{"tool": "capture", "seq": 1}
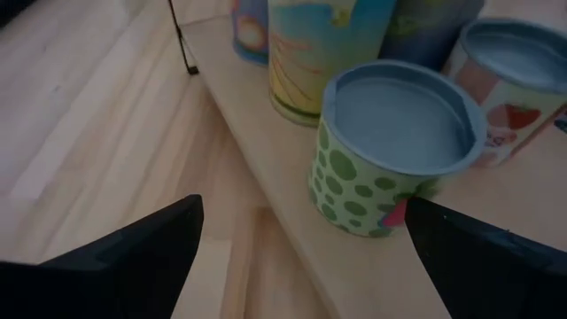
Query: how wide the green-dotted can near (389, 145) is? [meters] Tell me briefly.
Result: 0.057 m
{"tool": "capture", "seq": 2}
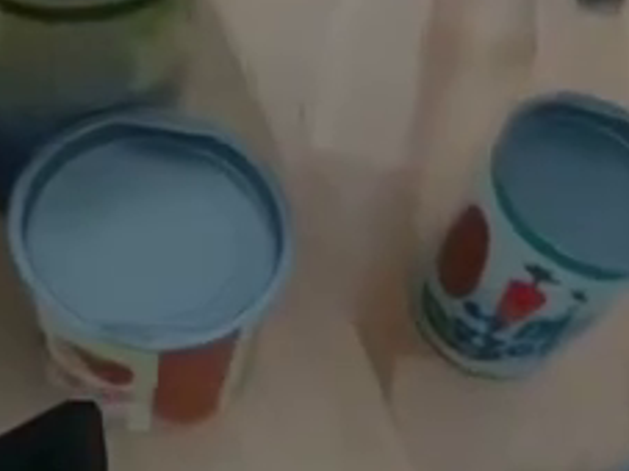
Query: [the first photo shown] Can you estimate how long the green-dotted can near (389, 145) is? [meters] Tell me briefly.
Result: Somewhere around 0.081 m.
